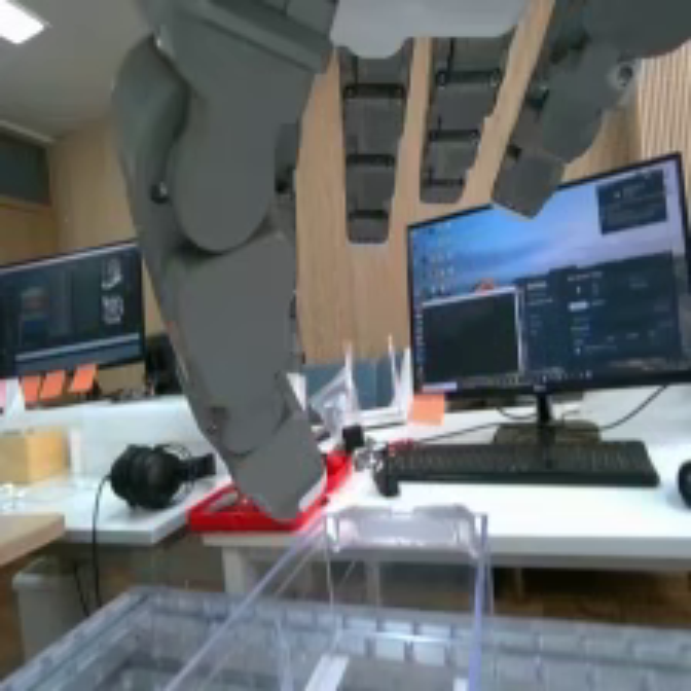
**What's the length of the vector from the surface at (667, 66) to the surface at (94, 53) (centimetres)? No need to be exact. Format: JSON**
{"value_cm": 375}

**What's the length of the vector from the surface at (140, 612) to the surface at (109, 63) (centimetres)? No need to be exact. Format: JSON**
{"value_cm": 386}

**What's the length of the vector from the surface at (637, 297) to the surface at (353, 488) (centimetres)? No need to be exact. Format: JSON**
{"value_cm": 60}

**closest to cam between the surface at (109, 63) and the surface at (380, 269)? Format: JSON**
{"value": "surface at (380, 269)"}

**How far from the camera would you say the surface at (140, 612) is (centimetres)? No need to be exact. Format: JSON**
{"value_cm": 33}

**Which sits closer to the camera, the surface at (667, 66) or the surface at (353, 488), in this frame? Format: JSON**
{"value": "surface at (353, 488)"}

**Determine whether the surface at (637, 297) is located at a distance greater than 100 centimetres from the camera. Format: JSON**
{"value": false}

